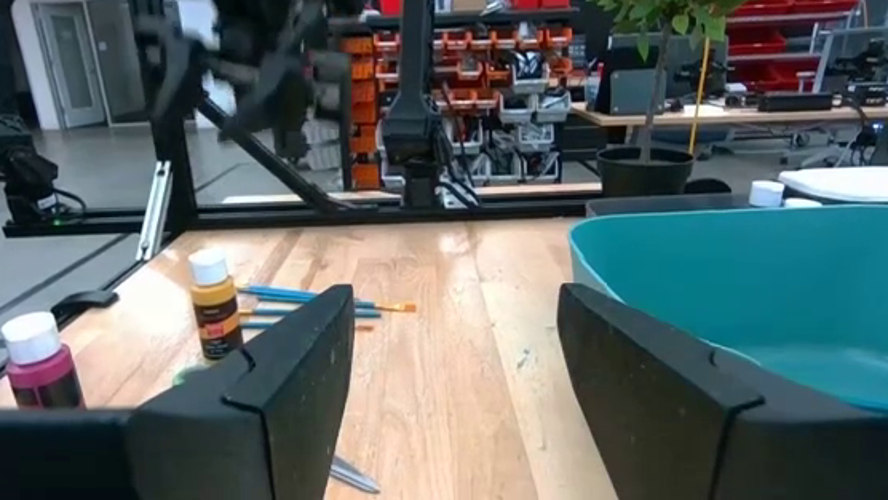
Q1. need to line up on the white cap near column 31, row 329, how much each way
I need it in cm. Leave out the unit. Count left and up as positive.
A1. +20.0, -9.0

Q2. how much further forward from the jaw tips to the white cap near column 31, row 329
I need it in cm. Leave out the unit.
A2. 12.7

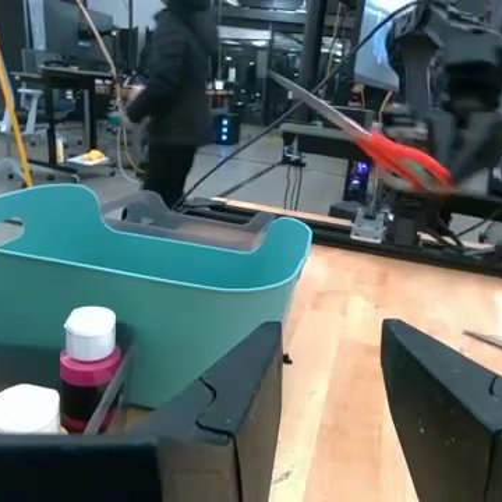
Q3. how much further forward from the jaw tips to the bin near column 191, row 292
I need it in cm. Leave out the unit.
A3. 15.5

